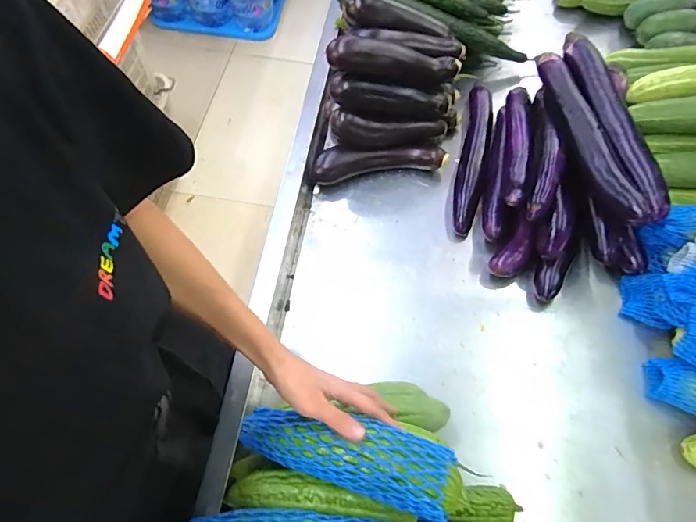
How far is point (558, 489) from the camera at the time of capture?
22.40 inches

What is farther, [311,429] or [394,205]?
[394,205]

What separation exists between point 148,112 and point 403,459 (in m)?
0.383

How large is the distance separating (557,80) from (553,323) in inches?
15.87

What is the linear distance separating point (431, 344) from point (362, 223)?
250 millimetres

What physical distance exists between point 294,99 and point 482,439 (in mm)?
1807

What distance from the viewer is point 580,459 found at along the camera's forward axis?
0.586m

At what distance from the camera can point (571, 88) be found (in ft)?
2.277

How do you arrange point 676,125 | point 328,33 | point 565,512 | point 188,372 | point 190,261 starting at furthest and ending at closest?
point 328,33, point 676,125, point 565,512, point 188,372, point 190,261

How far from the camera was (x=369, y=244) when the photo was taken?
77.3 cm

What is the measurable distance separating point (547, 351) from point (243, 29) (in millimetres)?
2280

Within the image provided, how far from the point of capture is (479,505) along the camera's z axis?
1.686ft

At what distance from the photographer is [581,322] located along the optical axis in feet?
2.224

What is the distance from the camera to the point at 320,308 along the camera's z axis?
2.384ft

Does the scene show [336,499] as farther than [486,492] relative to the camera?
No

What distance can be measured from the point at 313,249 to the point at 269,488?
40.7cm

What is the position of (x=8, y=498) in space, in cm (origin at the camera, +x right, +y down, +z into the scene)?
(-26.6, 18.6, 34.3)

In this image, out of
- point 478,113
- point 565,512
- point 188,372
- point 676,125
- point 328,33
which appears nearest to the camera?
point 188,372

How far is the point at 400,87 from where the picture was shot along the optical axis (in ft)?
2.423

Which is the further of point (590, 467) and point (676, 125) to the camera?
point (676, 125)

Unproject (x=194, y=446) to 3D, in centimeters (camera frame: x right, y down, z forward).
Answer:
(-16.7, 20.1, 47.5)

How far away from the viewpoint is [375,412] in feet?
1.530

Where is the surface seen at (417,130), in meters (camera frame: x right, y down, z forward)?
(0.126, -0.237, 0.796)
